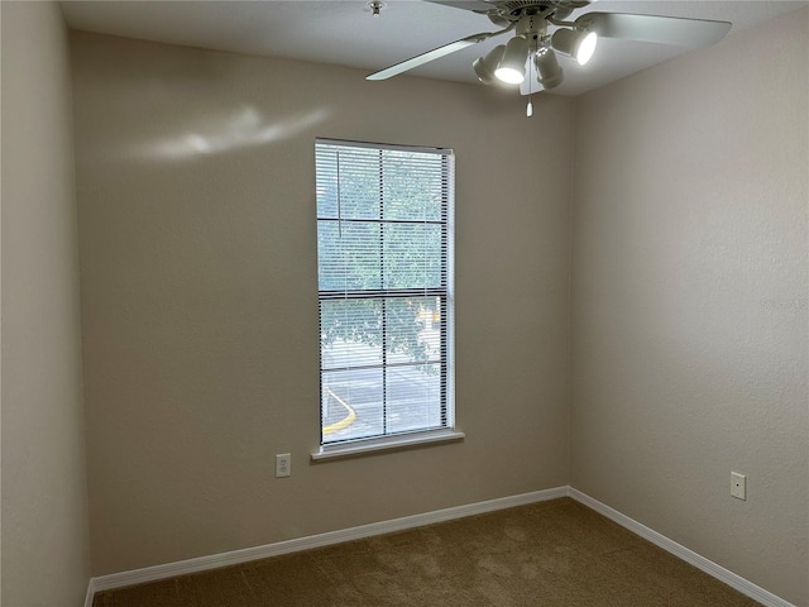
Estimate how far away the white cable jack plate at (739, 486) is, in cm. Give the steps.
Edge pixels: (738, 472), (738, 499)
Real size ~ 11.4 cm
Size in pixels = 499 - 472 = 27 px
Focal length ~ 590 px
Distance = focal length * real size / size in pixels = 590 * 11.4 / 27 = 249.1 cm
